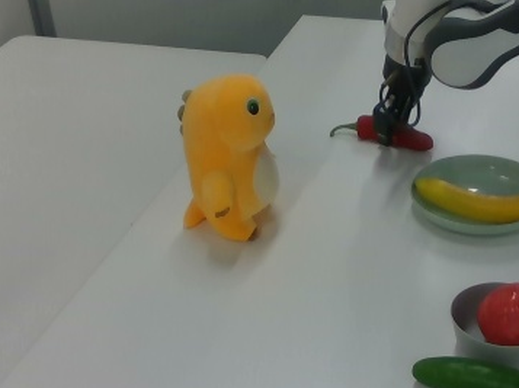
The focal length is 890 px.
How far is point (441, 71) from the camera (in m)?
1.162
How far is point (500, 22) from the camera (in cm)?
108.8
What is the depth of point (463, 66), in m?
1.138
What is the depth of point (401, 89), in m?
1.341
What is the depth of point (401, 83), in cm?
133.3
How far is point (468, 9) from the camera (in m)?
1.147
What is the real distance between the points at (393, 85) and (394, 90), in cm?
1.0
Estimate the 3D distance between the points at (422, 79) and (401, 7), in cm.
13.1
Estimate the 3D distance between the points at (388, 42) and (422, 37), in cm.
6.2
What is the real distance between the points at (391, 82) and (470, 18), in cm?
22.7
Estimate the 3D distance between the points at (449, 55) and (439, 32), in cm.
3.4
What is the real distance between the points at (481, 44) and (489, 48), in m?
0.011
